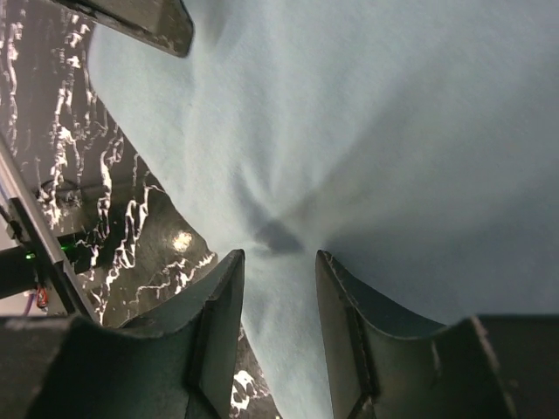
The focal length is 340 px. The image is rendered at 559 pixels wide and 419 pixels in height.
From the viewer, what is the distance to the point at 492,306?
0.137m

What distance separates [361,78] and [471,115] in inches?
1.90

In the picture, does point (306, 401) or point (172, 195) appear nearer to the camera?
point (306, 401)

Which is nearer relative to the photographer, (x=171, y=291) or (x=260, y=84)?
(x=260, y=84)

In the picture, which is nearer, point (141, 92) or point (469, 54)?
point (469, 54)

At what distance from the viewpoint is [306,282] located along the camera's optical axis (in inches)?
7.62

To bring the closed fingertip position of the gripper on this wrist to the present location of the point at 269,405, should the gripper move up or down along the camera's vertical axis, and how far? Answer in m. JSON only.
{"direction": "down", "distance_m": 0.114}

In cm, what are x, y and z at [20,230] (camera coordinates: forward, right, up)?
(47.4, -36.8, -2.3)

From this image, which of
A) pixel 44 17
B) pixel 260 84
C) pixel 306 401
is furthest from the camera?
pixel 44 17

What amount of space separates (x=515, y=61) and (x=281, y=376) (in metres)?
0.200

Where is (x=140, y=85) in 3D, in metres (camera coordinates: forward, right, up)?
(0.248, -0.104, 0.093)

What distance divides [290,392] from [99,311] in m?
0.283

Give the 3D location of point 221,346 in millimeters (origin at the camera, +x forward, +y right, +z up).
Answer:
(92, -17, -36)

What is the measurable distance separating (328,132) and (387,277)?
75 mm

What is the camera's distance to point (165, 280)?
0.936ft

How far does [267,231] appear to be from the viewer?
19.8 centimetres

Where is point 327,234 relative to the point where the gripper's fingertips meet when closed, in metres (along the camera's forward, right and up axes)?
(0.028, 0.025, 0.008)

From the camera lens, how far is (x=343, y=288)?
99 millimetres

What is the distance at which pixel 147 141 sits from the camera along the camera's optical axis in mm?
256

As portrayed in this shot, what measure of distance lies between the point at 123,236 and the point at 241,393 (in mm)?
173

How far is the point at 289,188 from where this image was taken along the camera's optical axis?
0.596ft

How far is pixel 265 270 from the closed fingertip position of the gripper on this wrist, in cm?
6.2

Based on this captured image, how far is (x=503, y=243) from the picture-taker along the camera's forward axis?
0.130 m

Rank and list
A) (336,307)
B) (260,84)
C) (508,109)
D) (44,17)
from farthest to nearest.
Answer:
(44,17) → (260,84) → (508,109) → (336,307)

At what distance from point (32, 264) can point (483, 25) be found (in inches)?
21.38

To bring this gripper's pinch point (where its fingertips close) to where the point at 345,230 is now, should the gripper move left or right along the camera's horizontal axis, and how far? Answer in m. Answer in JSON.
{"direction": "right", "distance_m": 0.033}

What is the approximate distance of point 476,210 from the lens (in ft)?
0.436
